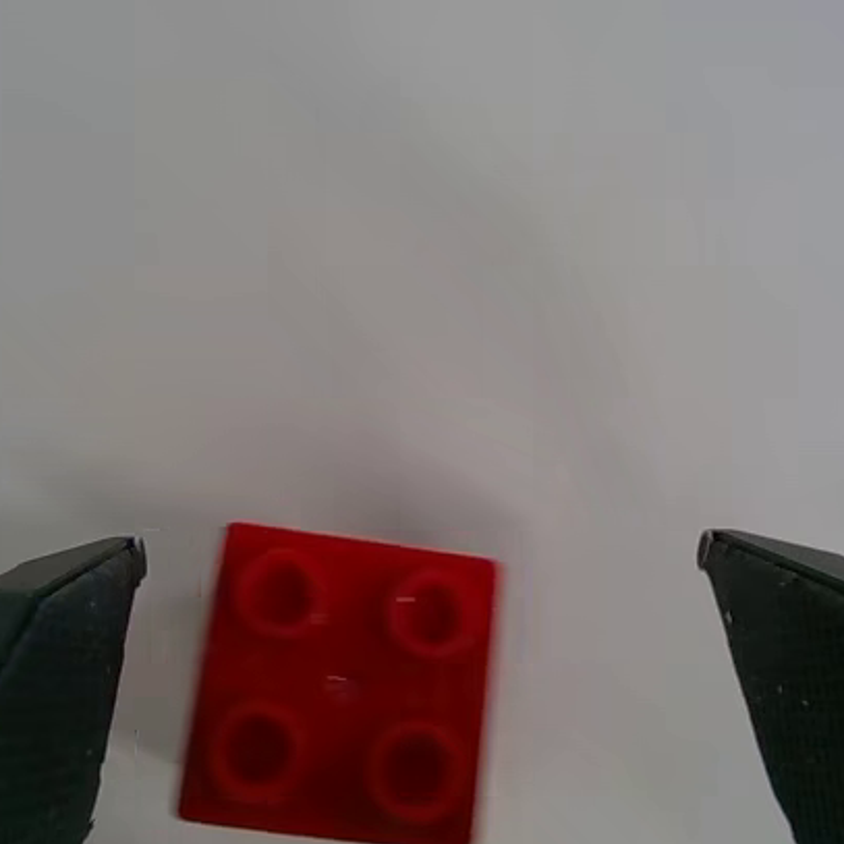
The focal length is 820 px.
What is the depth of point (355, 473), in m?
0.129
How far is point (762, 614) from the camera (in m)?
0.088
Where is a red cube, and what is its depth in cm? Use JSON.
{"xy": [343, 683], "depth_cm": 9.3}
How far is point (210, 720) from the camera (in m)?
0.091
